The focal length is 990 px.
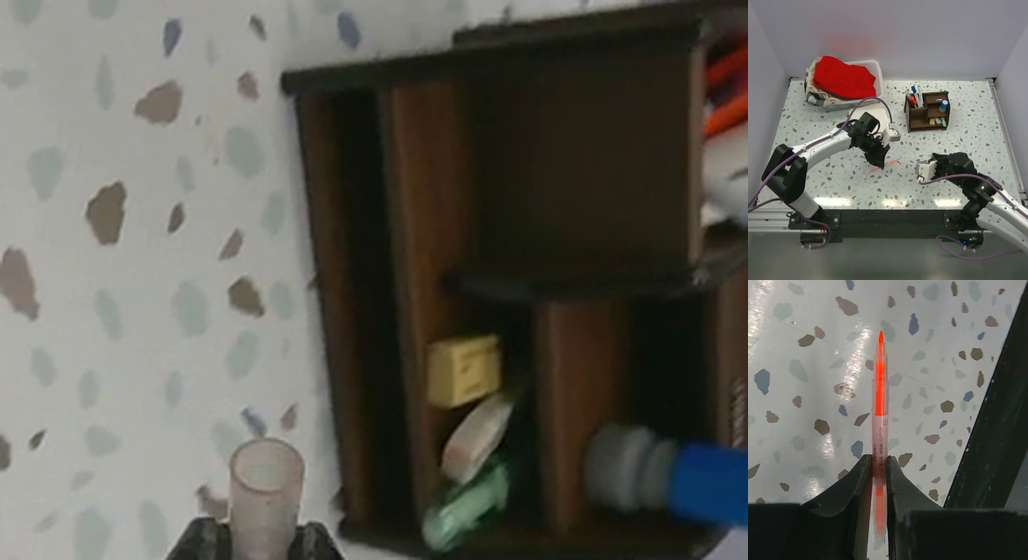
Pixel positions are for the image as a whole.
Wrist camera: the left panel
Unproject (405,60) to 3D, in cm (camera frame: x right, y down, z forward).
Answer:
(1.0, -6.9, 33.3)

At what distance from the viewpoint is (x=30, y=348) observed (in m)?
0.27

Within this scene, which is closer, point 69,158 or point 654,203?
point 69,158

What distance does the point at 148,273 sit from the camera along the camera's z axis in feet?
1.02

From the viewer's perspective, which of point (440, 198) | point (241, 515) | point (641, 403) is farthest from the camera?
point (641, 403)

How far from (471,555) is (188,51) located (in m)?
0.21

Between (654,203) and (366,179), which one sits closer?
(654,203)

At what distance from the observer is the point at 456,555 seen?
0.37 metres

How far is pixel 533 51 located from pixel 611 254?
7.4 cm

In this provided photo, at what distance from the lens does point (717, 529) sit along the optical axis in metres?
0.36

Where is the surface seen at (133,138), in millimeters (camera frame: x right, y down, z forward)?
(-73, -43, 303)

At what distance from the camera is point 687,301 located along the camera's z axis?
1.247ft

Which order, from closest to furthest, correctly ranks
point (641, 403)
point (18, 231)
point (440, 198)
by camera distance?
point (18, 231)
point (440, 198)
point (641, 403)

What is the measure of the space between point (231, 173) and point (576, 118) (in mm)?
117

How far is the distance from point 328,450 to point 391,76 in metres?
0.15

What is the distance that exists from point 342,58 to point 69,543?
20.9 cm

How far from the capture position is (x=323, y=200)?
1.214 feet

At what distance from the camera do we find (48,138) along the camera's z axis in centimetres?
27.7

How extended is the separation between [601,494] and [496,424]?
48 millimetres

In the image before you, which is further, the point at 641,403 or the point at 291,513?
the point at 641,403

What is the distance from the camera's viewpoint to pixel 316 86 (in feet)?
1.15

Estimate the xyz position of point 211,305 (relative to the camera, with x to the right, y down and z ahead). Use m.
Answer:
(-0.055, 0.009, 0.334)

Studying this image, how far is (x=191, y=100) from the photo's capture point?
0.32 metres
